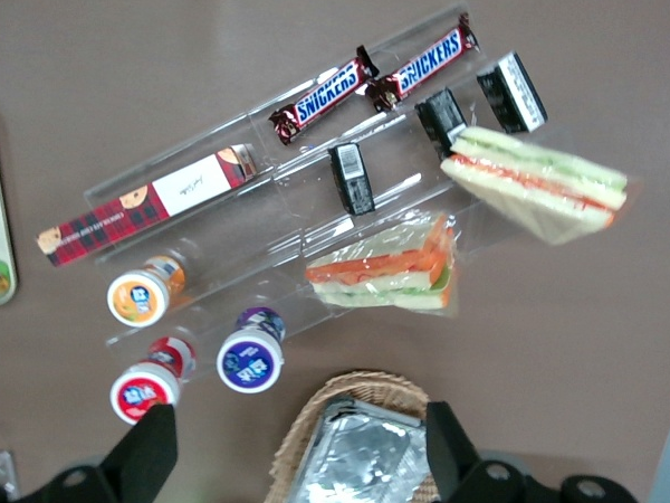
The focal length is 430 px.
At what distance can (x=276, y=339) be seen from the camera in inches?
15.62

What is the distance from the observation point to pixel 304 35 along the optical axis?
0.529 metres

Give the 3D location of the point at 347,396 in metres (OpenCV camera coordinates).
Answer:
(0.017, 0.192, 0.568)

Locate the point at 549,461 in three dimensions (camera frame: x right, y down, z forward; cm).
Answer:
(34.1, 33.2, 67.3)

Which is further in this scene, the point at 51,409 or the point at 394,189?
the point at 51,409

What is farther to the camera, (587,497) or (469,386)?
(469,386)

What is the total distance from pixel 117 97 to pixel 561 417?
0.775 metres

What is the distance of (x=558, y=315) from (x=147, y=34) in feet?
2.180

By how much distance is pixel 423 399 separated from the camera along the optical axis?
0.605 metres

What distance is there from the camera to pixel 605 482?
0.089 meters

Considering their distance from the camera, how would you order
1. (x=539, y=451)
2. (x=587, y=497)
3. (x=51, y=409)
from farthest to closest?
(x=539, y=451) > (x=51, y=409) > (x=587, y=497)

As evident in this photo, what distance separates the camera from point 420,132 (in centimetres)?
55.6

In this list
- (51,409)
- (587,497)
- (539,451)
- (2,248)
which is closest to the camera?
(587,497)

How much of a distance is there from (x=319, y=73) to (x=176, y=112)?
18.6 cm

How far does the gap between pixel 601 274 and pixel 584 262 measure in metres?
0.033

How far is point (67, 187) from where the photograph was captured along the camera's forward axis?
0.556 metres

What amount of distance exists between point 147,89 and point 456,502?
0.577 meters

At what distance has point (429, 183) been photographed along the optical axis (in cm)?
57.1

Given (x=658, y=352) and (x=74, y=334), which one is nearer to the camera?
(x=74, y=334)

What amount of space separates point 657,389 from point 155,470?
77.5 cm

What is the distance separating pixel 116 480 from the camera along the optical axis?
0.340 ft

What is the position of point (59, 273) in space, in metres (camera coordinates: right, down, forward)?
(-0.376, 0.030, 0.580)

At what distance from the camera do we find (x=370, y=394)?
57.6 centimetres
